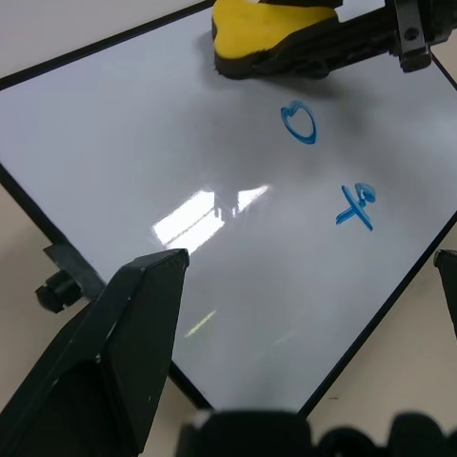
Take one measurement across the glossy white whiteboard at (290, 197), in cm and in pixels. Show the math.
True span ≈ 18.3 cm
Endpoints: (144, 34), (389, 307)
Span in pixels = √((389 − 144)² + (307 − 34)²) = 367 px
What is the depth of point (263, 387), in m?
0.159
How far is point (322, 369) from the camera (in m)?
0.173
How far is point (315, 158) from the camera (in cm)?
20.3
